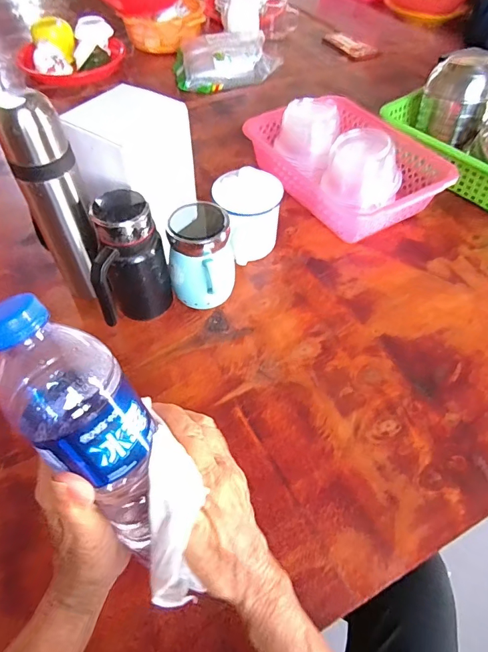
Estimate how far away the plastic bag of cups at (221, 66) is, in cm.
98.1
